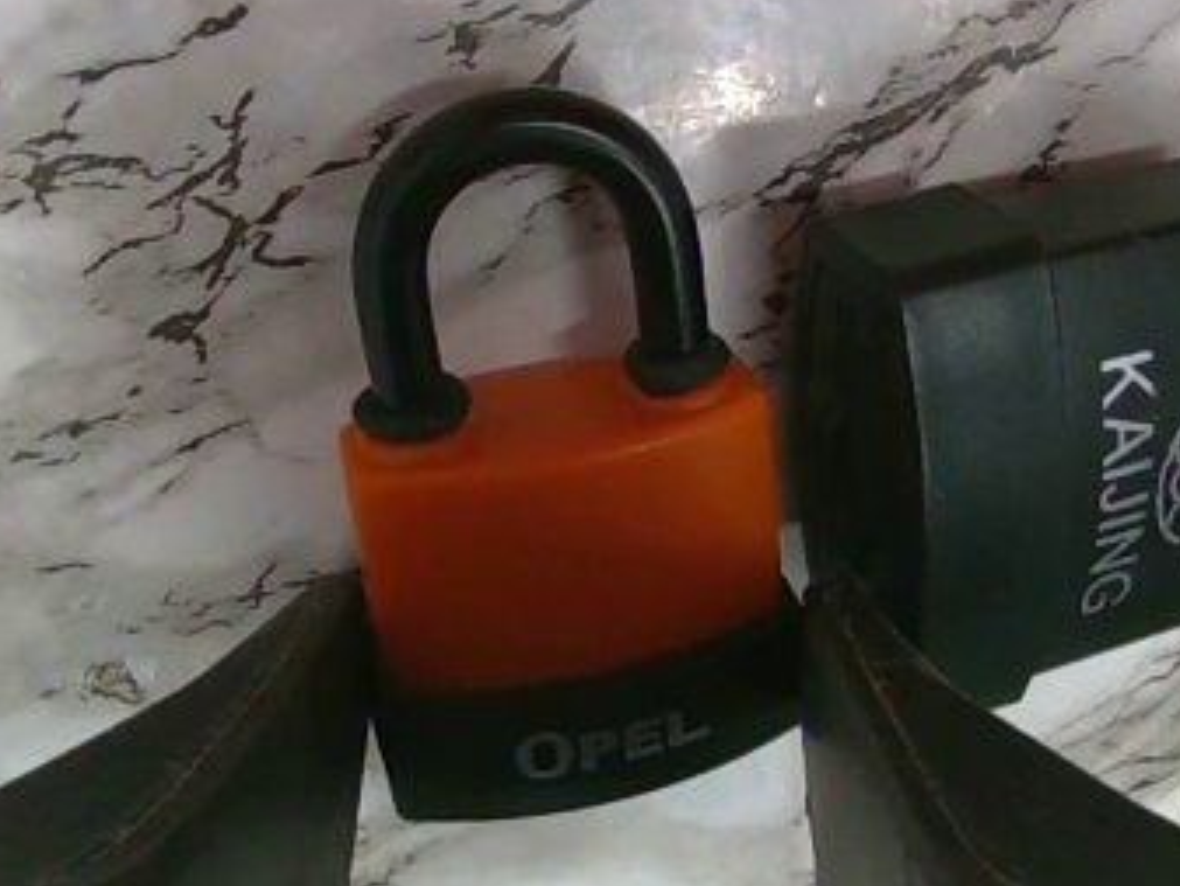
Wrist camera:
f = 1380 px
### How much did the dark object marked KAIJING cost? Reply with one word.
Unknown

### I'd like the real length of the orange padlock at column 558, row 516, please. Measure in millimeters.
72 millimetres

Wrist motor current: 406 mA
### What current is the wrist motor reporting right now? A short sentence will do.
The wrist motor current is 406 mA.

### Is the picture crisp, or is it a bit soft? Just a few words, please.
A bit soft and blurry

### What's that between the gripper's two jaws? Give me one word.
Padlock

